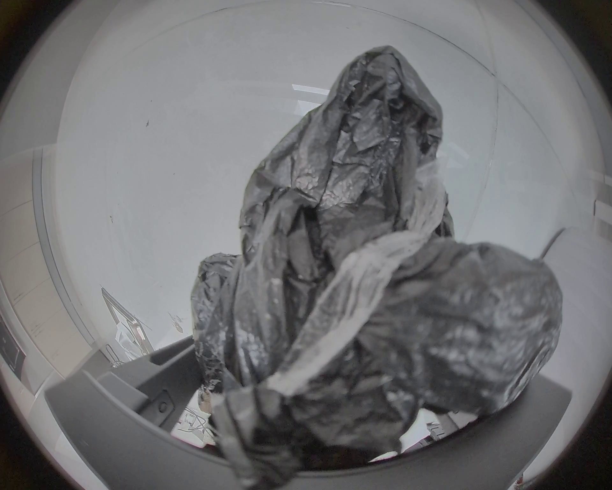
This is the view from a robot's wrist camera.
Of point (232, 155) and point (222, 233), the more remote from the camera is point (222, 233).
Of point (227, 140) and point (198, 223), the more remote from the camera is point (198, 223).
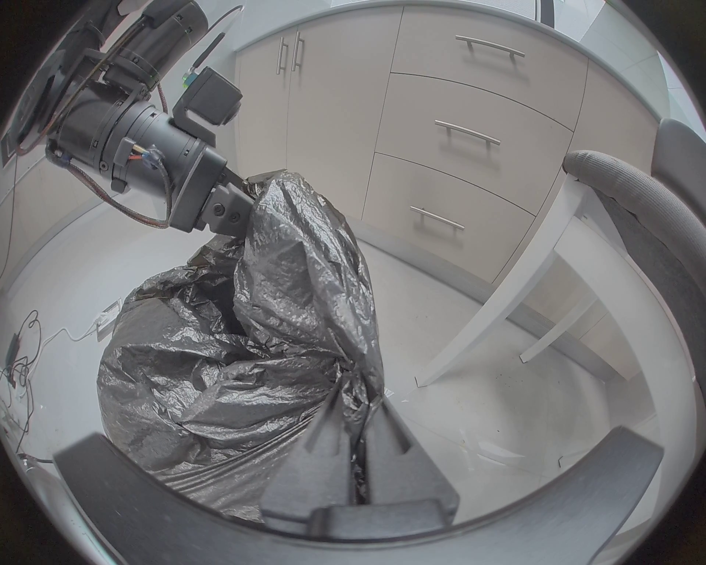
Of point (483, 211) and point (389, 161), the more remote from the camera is point (389, 161).
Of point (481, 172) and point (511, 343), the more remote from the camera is point (511, 343).
